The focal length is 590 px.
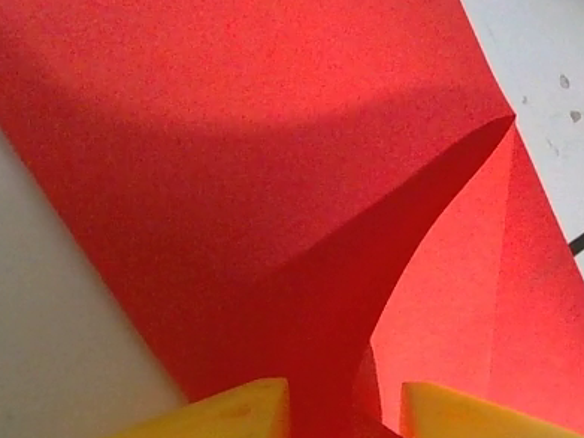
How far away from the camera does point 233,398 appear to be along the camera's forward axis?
0.279 feet

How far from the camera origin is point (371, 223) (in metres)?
0.116

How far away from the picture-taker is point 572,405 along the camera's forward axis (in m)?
0.146

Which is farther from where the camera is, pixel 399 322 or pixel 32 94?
pixel 399 322

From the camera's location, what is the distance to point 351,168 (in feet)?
0.373

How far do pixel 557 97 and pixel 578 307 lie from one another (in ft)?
0.180

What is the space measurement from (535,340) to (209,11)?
0.105 m

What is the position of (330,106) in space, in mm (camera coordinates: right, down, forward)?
(8, -21, 112)

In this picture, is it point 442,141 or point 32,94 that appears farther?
point 442,141

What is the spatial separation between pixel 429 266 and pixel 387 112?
0.033 metres

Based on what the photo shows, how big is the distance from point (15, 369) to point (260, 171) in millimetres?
48

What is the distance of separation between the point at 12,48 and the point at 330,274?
6.3 centimetres

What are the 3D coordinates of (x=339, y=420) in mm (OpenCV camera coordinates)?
(9, 36, 106)

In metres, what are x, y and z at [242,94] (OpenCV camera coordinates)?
(-0.008, -0.022, 0.102)

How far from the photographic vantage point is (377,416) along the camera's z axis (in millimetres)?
111

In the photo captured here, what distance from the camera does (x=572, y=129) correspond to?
5.94 inches

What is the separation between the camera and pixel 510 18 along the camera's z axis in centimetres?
14.0

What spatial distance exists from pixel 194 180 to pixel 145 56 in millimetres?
21

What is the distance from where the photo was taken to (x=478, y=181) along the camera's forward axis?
0.431 ft

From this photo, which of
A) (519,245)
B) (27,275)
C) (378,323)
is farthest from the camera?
(519,245)

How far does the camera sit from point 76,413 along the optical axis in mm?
88

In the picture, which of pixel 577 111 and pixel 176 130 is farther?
pixel 577 111

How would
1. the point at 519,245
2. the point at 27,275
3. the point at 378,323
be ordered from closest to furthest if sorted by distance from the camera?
1. the point at 27,275
2. the point at 378,323
3. the point at 519,245
